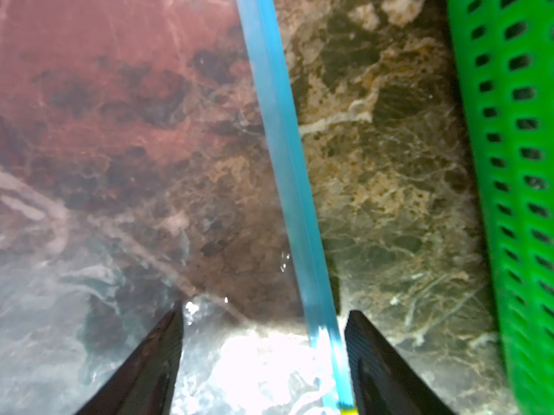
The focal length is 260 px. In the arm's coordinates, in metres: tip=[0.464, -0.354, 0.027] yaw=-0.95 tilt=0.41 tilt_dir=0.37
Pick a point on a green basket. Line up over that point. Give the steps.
Green basket: pixel (542, 16)
Going straight down, the gripper lands at: (261, 316)
Offset right in the picture ≈ 0.062 m
Offset up in the picture ≈ 0.087 m
Picture right, in the arm's axes = (cos(yaw), sin(yaw)) = (cos(-0.95), sin(-0.95)) = (0.582, -0.813)
Picture up, in the arm's axes = (-sin(yaw), cos(yaw)) = (0.813, 0.582)
Move = offset right × picture right + offset up × picture up = 0.062 × (0.582, -0.813) + 0.087 × (0.813, 0.582) = (0.107, 0.000) m
Goal = tip + move = (0.464, -0.354) + (0.107, 0.000) = (0.571, -0.354) m
Distance to move = √(0.107² + 0.000²) = 0.107 m
Already lined up (within 0.02 m)? 0.107 ≥ 0.02, so no
